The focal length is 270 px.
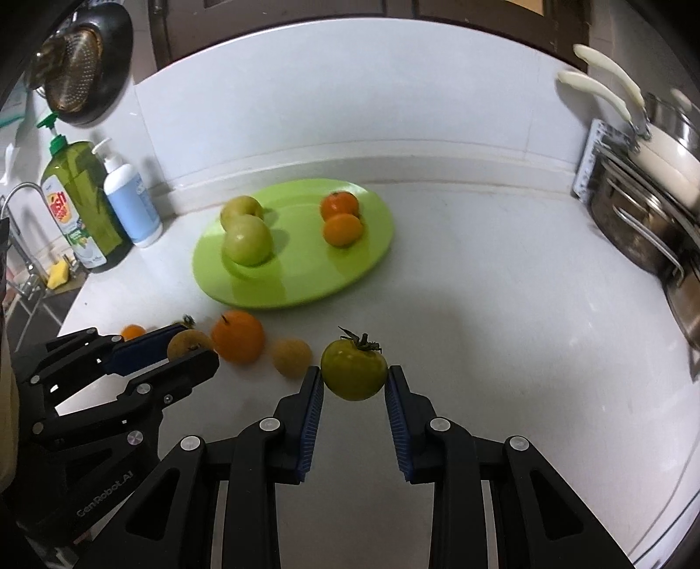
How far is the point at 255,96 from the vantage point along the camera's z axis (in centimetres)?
26.2

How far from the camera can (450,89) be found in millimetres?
264

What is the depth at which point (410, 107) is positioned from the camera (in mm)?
290

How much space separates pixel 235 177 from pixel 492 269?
0.361 meters

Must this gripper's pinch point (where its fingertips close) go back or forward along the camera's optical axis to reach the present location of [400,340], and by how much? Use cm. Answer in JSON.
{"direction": "forward", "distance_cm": 7.4}

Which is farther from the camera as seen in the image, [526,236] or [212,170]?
[212,170]

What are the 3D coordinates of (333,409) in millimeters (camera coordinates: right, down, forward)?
(-14, 73, 172)

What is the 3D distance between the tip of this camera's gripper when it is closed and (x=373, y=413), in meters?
0.056

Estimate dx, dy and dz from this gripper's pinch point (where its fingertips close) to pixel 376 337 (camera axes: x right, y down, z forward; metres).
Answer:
(0.016, -0.008, 0.078)

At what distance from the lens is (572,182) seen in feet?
1.115

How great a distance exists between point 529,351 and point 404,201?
0.775ft

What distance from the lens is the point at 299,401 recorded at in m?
0.092

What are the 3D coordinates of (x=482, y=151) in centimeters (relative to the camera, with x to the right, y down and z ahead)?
(19.5, -22.7, 33.1)

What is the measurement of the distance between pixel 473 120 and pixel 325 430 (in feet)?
1.366

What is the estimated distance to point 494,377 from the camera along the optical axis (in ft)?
0.577

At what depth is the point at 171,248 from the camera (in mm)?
311

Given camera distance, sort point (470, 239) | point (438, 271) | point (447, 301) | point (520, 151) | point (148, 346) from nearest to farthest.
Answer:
point (148, 346) < point (447, 301) < point (438, 271) < point (470, 239) < point (520, 151)

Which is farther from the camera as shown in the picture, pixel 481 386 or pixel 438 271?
pixel 438 271

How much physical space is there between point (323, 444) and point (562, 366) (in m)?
0.199

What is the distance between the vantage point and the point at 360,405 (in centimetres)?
17.3

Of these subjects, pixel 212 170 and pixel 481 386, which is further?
pixel 212 170

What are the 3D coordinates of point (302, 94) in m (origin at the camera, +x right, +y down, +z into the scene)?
(-0.066, -0.266, 0.270)

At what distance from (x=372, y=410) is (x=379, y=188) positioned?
298 mm

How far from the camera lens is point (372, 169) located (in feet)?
1.148

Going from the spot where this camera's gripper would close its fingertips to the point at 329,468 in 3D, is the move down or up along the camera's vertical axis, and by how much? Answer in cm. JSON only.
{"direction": "down", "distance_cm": 6.9}

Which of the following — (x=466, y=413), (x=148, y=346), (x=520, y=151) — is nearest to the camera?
(x=148, y=346)

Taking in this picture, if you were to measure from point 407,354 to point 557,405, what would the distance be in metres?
0.131
